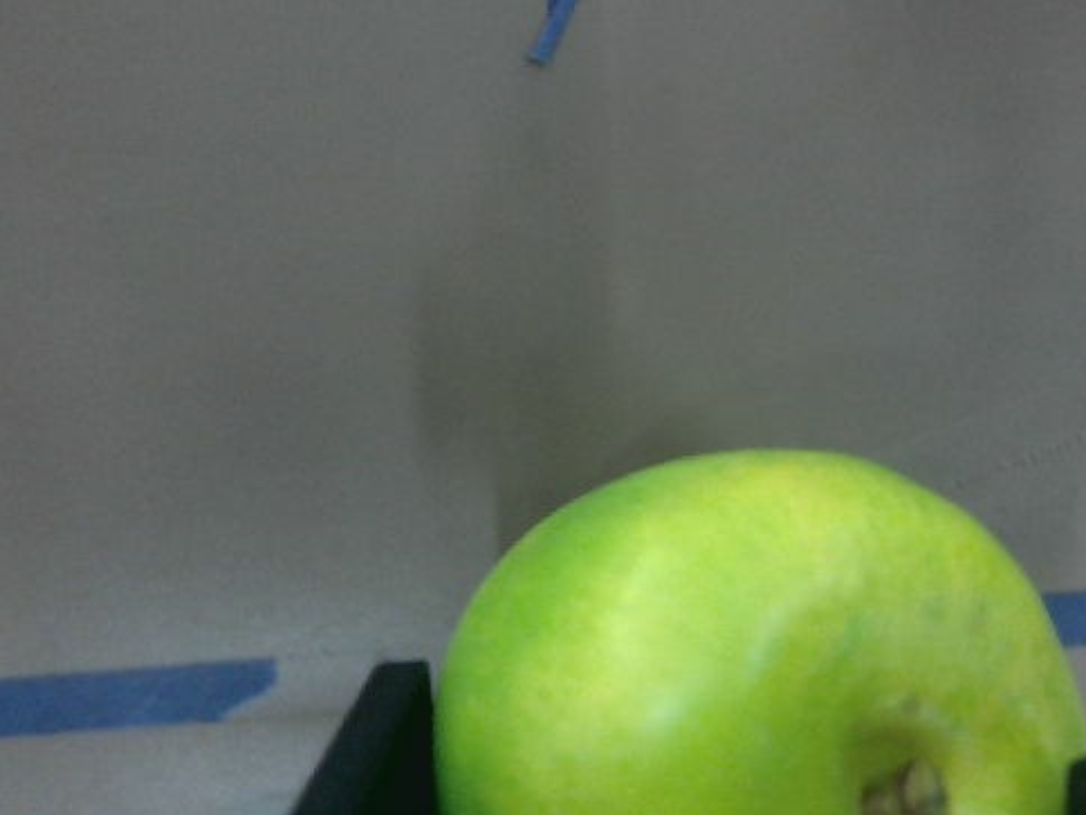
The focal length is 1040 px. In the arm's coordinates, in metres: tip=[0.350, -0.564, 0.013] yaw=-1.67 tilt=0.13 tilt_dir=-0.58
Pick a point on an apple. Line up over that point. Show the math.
Apple: pixel (755, 661)
Going straight down, the gripper lands at: (745, 676)
Gap right in the picture ≈ -0.002 m
Gap up in the picture ≈ 0.015 m
Picture right, in the arm's axes = (cos(yaw), sin(yaw)) = (cos(-1.67), sin(-1.67)) = (-0.099, -0.995)
Picture up, in the arm's axes = (-sin(yaw), cos(yaw)) = (0.995, -0.099)
Move = gap right × picture right + gap up × picture up = -0.002 × (-0.099, -0.995) + 0.015 × (0.995, -0.099) = (0.015, 0.001) m
Target = tip + move = (0.350, -0.564) + (0.015, 0.001) = (0.365, -0.563) m
Length of the move = √(0.015² + 0.001²) = 0.015 m
Already lined up (within 0.02 m)? 0.015 < 0.02, so yes
